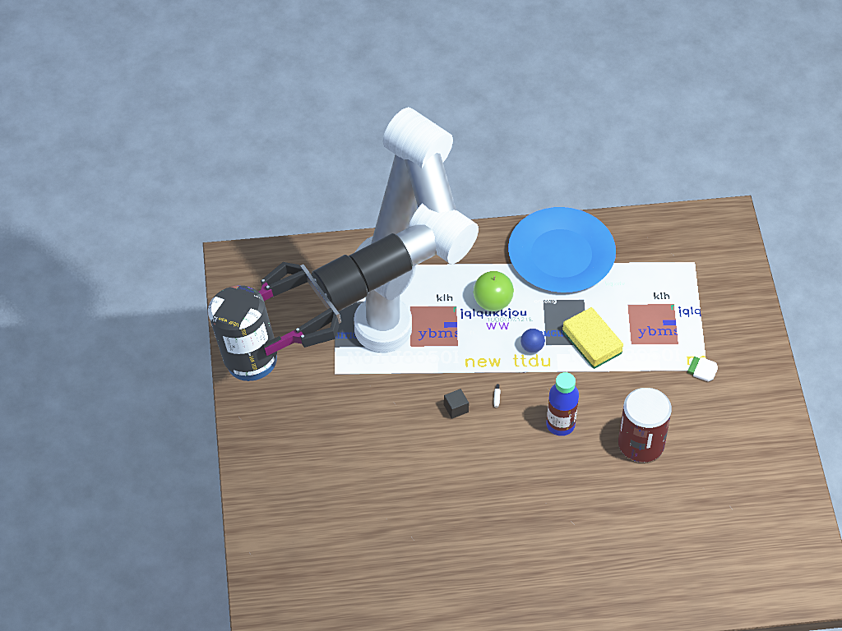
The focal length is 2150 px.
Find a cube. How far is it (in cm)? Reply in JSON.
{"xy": [455, 403], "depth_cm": 341.4}
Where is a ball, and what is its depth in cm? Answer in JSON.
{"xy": [532, 340], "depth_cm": 347.7}
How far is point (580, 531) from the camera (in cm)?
331.4
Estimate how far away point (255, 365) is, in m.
3.147
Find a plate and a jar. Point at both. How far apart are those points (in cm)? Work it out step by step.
Plate: pixel (562, 249), depth ≈ 362.6 cm
Jar: pixel (242, 332), depth ≈ 308.3 cm
Gap in the image plane ≈ 51.1 cm
Depth gap = 362.6 − 308.3 = 54.3 cm
Total distance = √(gap in the image plane² + depth gap²) = √(51.1² + 54.3²) = 74.6 cm
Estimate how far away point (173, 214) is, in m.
4.446
